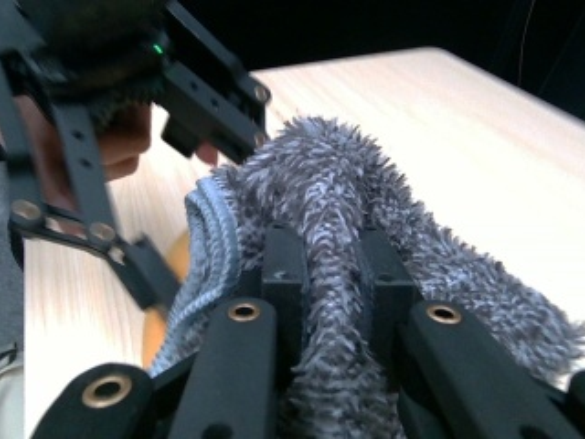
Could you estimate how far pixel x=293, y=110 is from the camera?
451 millimeters.

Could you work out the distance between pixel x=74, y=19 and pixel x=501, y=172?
373 millimeters.

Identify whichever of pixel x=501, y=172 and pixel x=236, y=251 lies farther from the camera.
Pixel x=501, y=172.

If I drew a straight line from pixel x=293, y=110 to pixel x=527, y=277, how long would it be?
286 millimeters.

